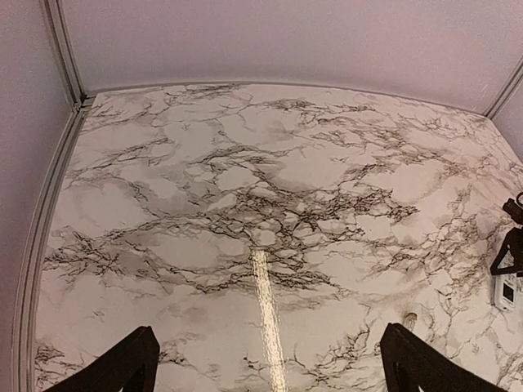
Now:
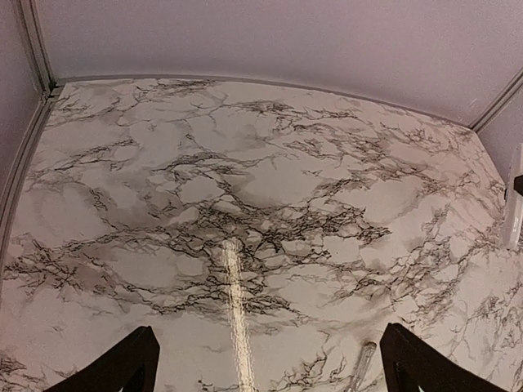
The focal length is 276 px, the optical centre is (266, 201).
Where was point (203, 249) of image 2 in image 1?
[243, 231]
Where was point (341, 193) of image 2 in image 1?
[369, 177]
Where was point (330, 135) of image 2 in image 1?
[352, 126]
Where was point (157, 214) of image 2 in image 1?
[196, 201]
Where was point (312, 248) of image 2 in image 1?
[346, 226]
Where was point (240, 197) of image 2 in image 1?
[274, 183]
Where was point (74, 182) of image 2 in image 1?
[114, 178]
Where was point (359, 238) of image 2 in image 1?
[389, 216]
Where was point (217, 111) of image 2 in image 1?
[245, 110]
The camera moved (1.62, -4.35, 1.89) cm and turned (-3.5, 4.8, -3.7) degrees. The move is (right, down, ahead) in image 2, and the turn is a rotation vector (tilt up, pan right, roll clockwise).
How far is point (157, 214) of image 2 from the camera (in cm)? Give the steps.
In image 1: (196, 201)
Lens distortion: too large to triangulate
Estimated depth ≈ 32.3 cm
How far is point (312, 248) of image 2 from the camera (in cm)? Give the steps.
In image 1: (346, 226)
Lens distortion: small
Without the rotation = (346, 226) rotated by (3.5, -4.8, 3.7) degrees = (320, 213)
Shift in y = 213 − 248 = -35 px
Pixels from centre = 213 − 201 = 12 px
Depth = (focal length × move down − pixels from centre × move ahead) ÷ shift = (276 × (-4.35) − 12 × 1.89) ÷ (-35) = (-1200.6 − 22.68) ÷ (-35) = -1223.28 ÷ (-35) = 35.0 cm
